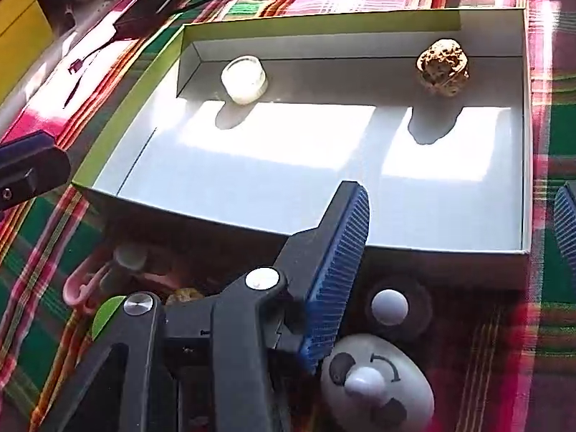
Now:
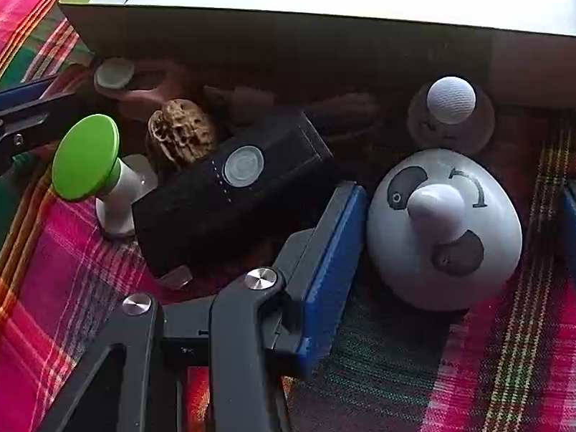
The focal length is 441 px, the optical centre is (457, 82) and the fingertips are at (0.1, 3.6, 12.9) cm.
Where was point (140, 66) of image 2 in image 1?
[151, 251]
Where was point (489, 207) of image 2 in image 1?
[405, 381]
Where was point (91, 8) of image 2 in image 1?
[99, 194]
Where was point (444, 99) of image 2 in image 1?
[383, 310]
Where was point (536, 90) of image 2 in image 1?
[470, 279]
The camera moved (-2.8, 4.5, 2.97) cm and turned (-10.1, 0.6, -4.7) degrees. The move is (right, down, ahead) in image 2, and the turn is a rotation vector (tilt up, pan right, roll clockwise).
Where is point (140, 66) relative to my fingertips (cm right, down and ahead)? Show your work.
Same point in image 1: (151, 251)
Lens distortion: too large to triangulate
Depth by eye ≈ 13.7 cm
Right of the camera ≈ -12.1 cm
Down from the camera ≈ -0.6 cm
From the fingertips = (right, down, depth) - fingertips = (-12.1, -0.6, 13.7) - (0.1, 3.6, 12.9) = (-12.2, -4.2, 0.8) cm
Is that point where the fingertips would close? no
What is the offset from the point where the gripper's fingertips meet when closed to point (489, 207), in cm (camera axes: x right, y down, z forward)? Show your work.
Same point in image 1: (405, 381)
Lens distortion: too large to triangulate
Depth by eye ≈ 10.3 cm
Right of the camera = (x - centre x) × depth / focal length = (489 - 457) × 10.3 / 441 = 0.7 cm
Down from the camera = (y - centre y) × depth / focal length = (207 - 82) × 10.3 / 441 = 2.9 cm
From the fingertips = (right, down, depth) - fingertips = (0.7, 2.9, 10.3) - (0.1, 3.6, 12.9) = (0.6, -0.7, -2.6) cm
Is that point where the fingertips would close? maybe
